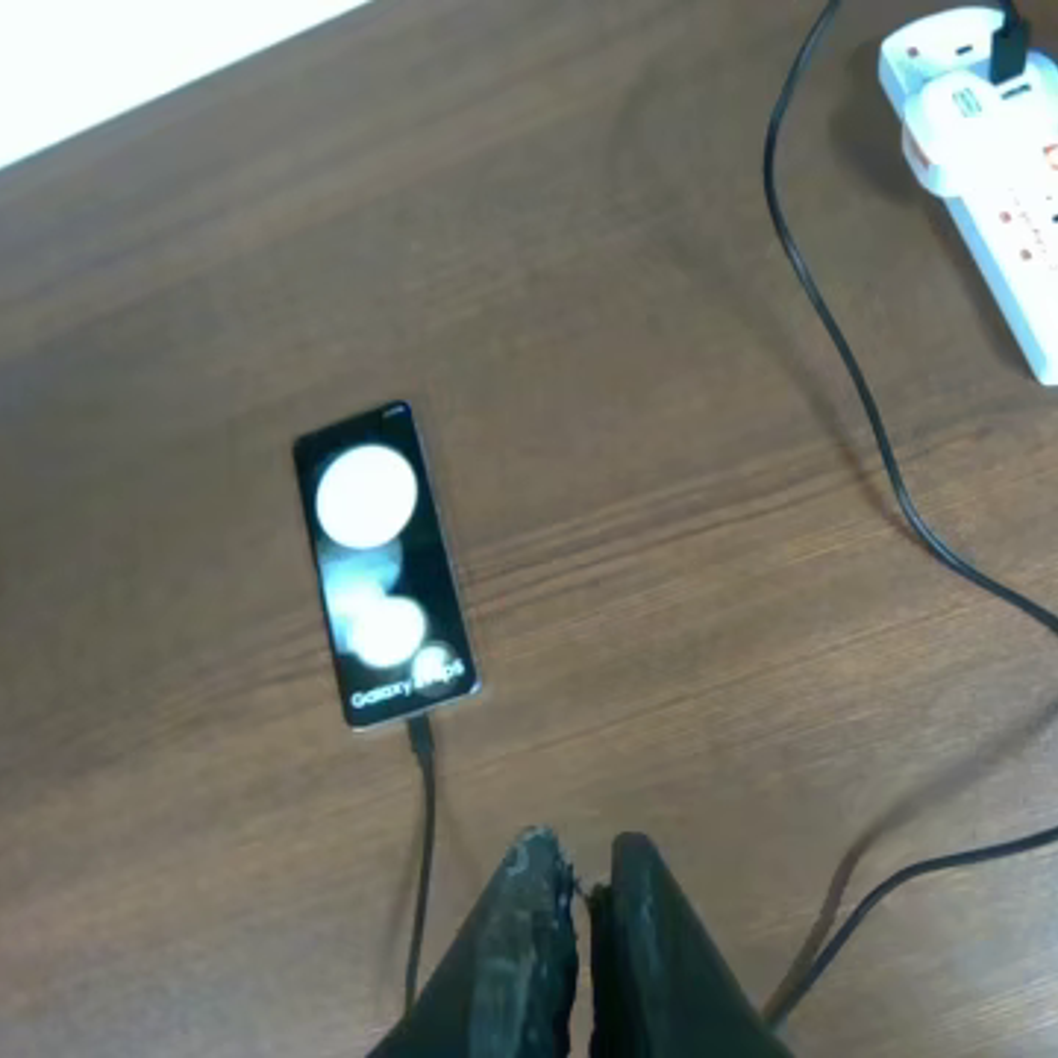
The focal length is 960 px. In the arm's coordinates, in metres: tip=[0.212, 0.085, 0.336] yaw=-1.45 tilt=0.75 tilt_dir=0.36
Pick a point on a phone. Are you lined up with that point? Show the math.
Phone: at (374, 527)
Spot straight below the gripper: (763, 835)
Error right in the picture ≈ -0.193 m
Error up in the picture ≈ 0.151 m
Picture right, in the arm's axes = (cos(yaw), sin(yaw)) = (cos(-1.45), sin(-1.45)) = (0.121, -0.993)
Picture up, in the arm's axes = (-sin(yaw), cos(yaw)) = (0.993, 0.121)
Move = error right × picture right + error up × picture up = -0.193 × (0.121, -0.993) + 0.151 × (0.993, 0.121) = (0.127, 0.210) m
New position = tip + move = (0.212, 0.085) + (0.127, 0.210) = (0.339, 0.295) m
Distance to move = √(0.127² + 0.210²) = 0.245 m
Lined up (within 0.02 m)? 0.245 ≥ 0.02, so no
